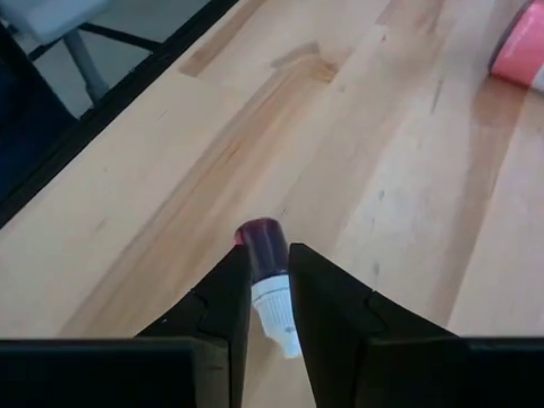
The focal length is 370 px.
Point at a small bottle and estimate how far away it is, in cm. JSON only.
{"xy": [264, 245], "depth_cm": 13.3}
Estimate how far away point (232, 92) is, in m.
0.209
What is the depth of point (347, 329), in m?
0.065
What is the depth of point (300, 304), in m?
0.093
